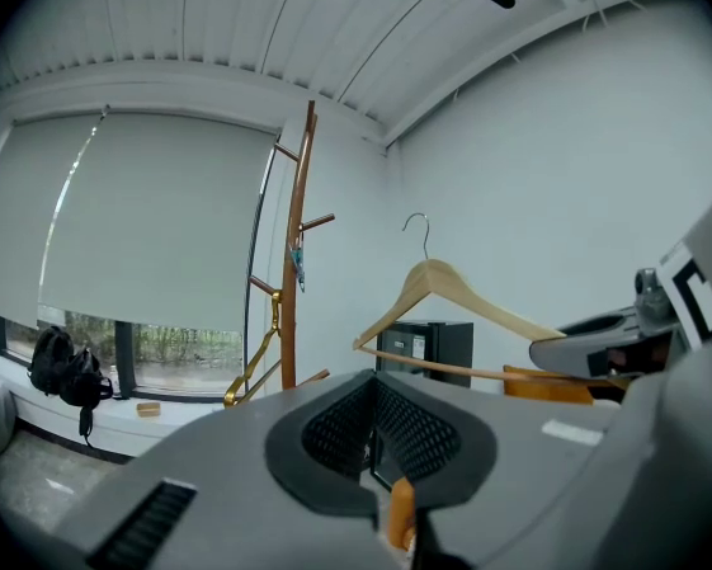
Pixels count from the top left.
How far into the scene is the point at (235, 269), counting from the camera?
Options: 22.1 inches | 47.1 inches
47.1 inches
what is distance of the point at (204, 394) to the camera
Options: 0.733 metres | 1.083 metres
1.083 metres
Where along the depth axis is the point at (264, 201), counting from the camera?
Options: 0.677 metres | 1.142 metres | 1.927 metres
1.142 metres
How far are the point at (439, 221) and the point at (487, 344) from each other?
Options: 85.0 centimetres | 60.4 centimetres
85.0 centimetres
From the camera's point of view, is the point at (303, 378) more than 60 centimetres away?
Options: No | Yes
Yes
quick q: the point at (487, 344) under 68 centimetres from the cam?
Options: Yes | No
No
